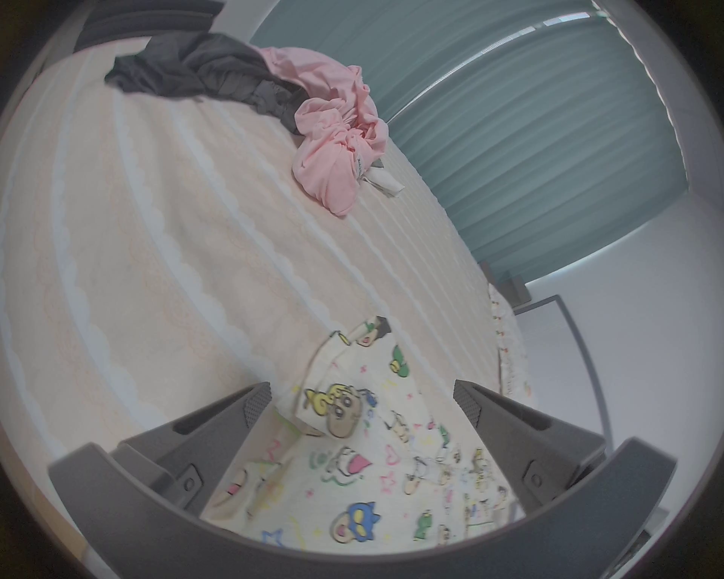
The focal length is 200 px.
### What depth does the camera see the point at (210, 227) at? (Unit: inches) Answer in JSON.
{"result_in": 5.4}

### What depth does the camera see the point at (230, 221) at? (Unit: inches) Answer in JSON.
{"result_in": 6.0}

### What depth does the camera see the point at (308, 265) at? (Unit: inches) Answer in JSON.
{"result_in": 7.8}

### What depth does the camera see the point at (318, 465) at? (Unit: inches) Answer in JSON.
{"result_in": 4.2}

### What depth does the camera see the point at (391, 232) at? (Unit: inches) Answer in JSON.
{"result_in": 14.7}

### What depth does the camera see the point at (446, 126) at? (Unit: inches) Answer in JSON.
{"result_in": 38.0}

